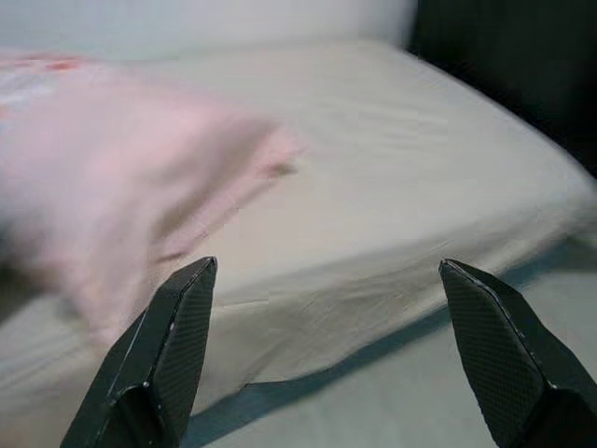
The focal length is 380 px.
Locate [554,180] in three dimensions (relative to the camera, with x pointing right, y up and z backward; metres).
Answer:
(0.539, 0.078, -0.792)

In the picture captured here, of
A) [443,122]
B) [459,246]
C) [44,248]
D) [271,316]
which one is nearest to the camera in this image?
[44,248]

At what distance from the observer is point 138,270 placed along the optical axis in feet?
1.403

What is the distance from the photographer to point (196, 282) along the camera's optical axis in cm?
9.2

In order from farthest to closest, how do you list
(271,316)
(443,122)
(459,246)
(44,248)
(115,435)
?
(443,122), (459,246), (271,316), (44,248), (115,435)

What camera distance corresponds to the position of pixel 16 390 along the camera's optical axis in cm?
41.7

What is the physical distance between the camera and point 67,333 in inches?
16.94

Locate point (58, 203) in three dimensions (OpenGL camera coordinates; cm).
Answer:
(-26.7, 1.6, -42.0)

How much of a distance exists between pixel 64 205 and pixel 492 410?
0.456 meters

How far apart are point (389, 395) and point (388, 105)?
63.6cm

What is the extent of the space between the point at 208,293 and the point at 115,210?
375 millimetres

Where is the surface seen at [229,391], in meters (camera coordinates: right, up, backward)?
(-0.106, -0.269, -0.583)

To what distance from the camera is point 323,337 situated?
60.1 centimetres

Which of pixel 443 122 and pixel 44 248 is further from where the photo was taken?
pixel 443 122

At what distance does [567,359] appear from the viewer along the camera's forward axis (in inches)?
2.73

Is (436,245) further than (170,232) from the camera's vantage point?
Yes

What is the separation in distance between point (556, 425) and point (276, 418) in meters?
0.800

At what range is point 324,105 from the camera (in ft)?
2.801

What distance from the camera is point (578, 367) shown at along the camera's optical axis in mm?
69

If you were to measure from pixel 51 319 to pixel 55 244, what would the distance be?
0.325 feet

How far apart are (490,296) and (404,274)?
524 millimetres

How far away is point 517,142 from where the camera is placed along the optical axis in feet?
2.705

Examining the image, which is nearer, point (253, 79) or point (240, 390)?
point (240, 390)
